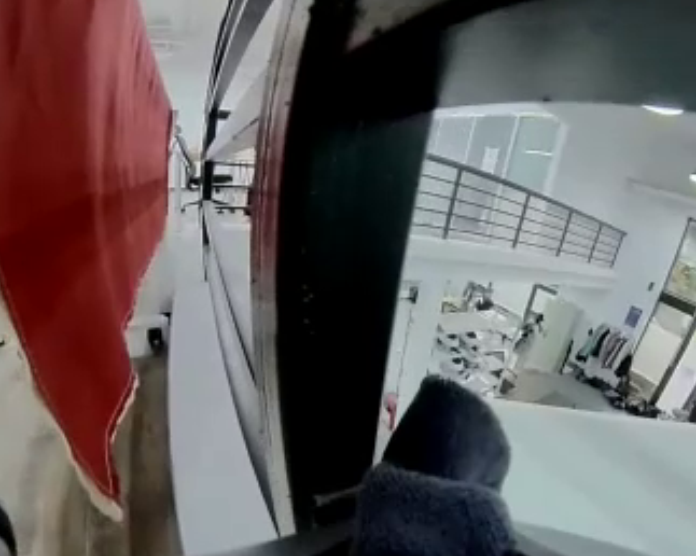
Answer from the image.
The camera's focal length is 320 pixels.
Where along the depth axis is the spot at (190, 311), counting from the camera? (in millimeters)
The distance from the camera to the spot at (190, 311) is 1154 millimeters.
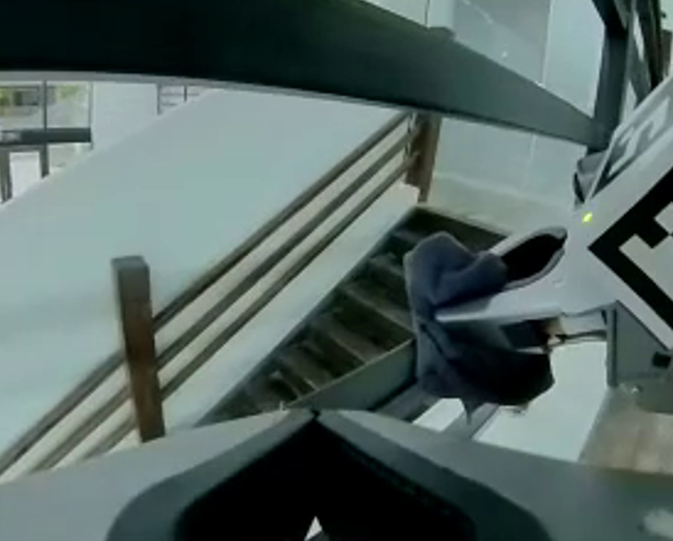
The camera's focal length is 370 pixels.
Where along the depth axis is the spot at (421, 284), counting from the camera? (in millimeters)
The distance from the camera to the spot at (421, 284) is 246 millimeters.
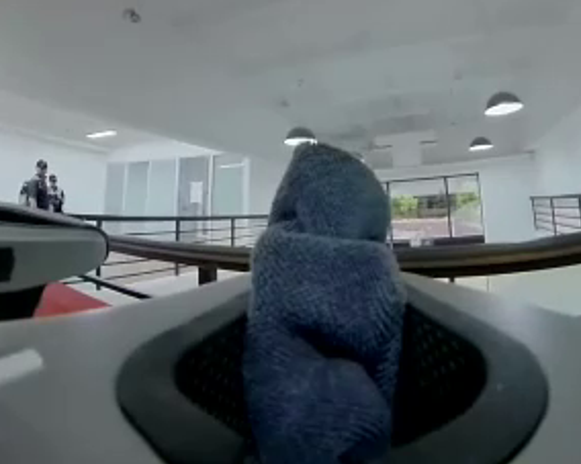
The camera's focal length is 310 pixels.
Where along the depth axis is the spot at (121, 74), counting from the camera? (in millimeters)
The distance from the camera to the spot at (121, 74) is 3256 millimeters.
